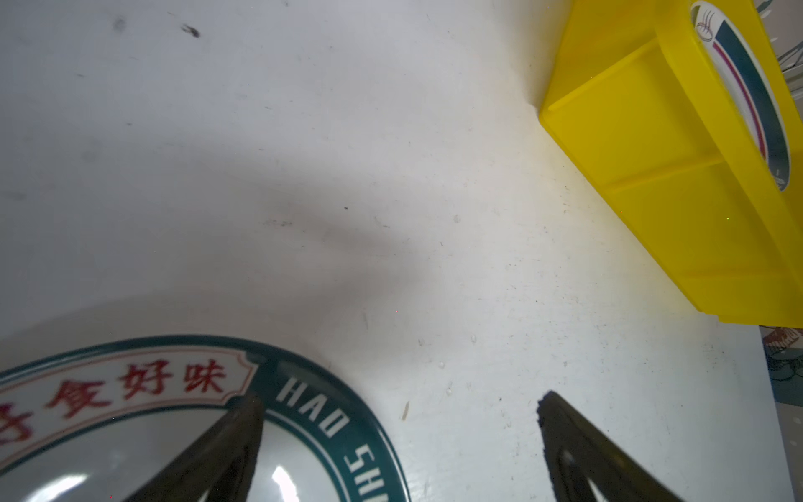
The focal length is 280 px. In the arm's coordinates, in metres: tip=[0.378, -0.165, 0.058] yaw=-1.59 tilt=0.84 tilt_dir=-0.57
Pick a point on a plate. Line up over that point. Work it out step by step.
Plate: at (318, 416)
Spot straight below the gripper: (349, 381)
Gap right in the picture: about -0.016 m
Gap up in the picture: about -0.008 m
Picture right, in the arm's axes = (cos(yaw), sin(yaw)) = (cos(-1.59), sin(-1.59)) = (-0.019, -1.000)
Picture up, in the arm's axes = (-sin(yaw), cos(yaw)) = (1.000, -0.019)
Move = gap right * picture right + gap up * picture up = -0.016 * (-0.019, -1.000) + (-0.008) * (1.000, -0.019) = (-0.008, 0.016) m
Target = tip + move = (0.378, -0.165) + (-0.008, 0.016) = (0.370, -0.149) m
Length of the move = sqrt((-0.008)^2 + 0.016^2) = 0.018 m
Lined up before moving (within 0.02 m)? 0.018 < 0.02, so yes
